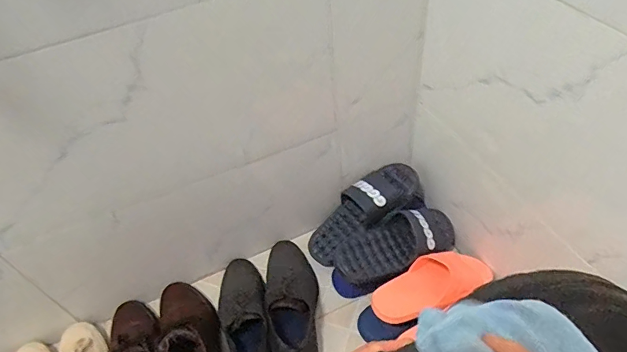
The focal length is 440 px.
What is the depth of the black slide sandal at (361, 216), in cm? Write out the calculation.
Endpoints: (307, 247), (418, 174)
Physical size ≈ 27.5 cm
Size in pixels = sqrt((418 - 307)^2 + (247 - 174)^2) = 133 px
Distance from the camera = focal length * physical size / size in pixels = 440 * 27.5 / 133 = 91.0 cm
